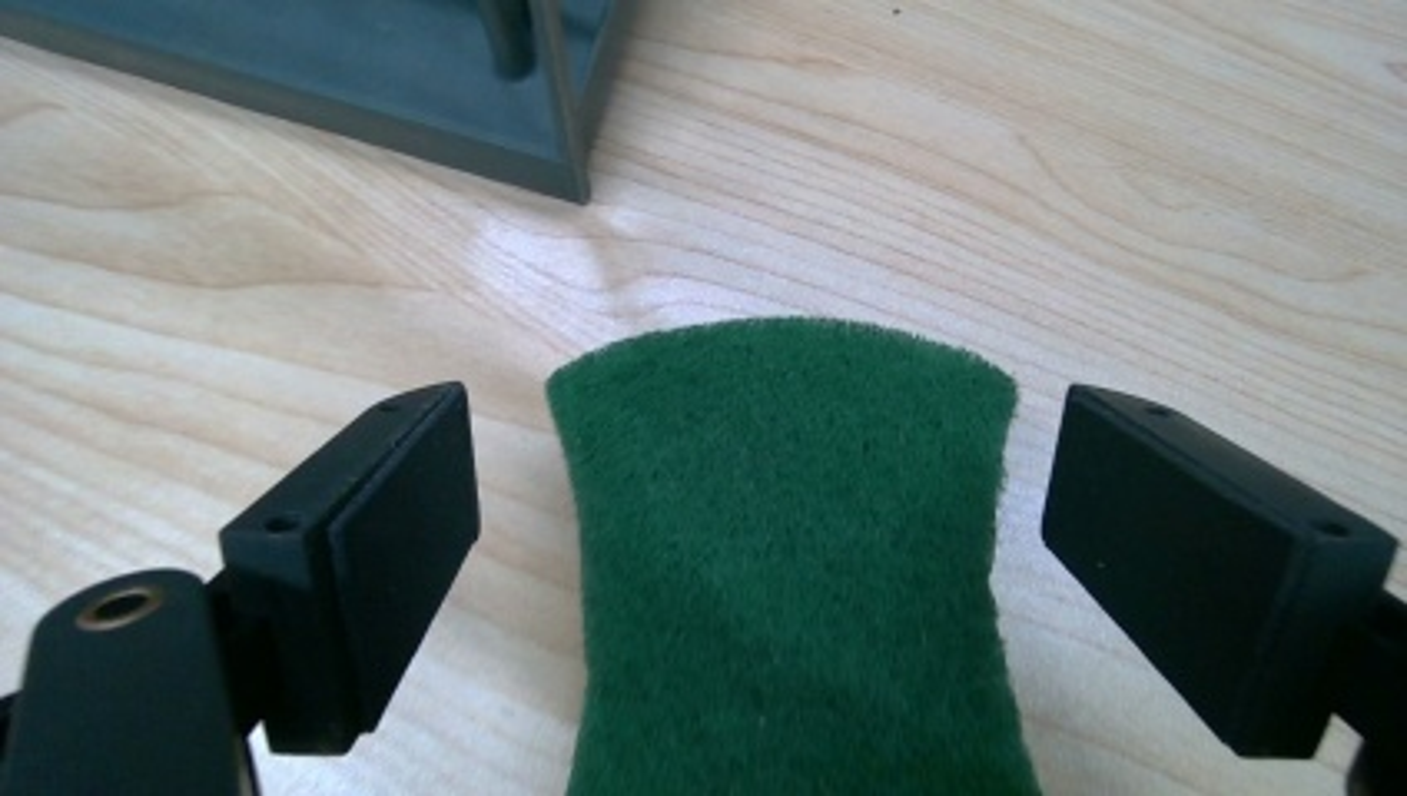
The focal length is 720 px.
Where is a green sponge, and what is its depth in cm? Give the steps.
Location: (784, 442)
Endpoints: (586, 574), (990, 550)
Size in pixels = sqrt((990 - 586)^2 + (574 - 550)^2) = 405 px
True size: about 6.0 cm
Depth = focal length * true size / size in pixels = 720 * 6.0 / 405 = 10.7 cm
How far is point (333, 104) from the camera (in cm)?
15.8
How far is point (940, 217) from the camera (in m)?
0.16
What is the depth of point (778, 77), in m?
0.17
